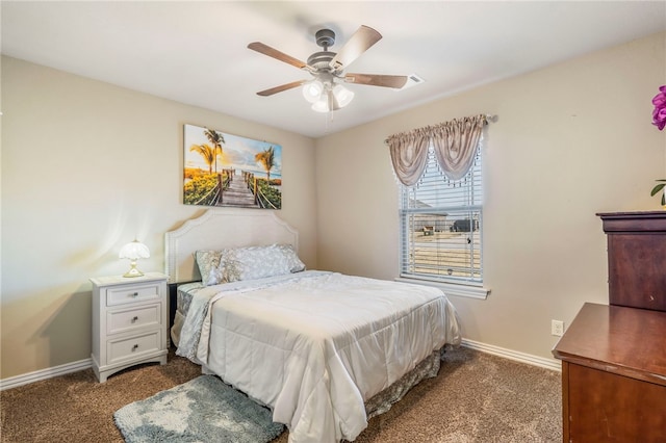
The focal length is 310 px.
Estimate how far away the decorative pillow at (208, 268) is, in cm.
304.8
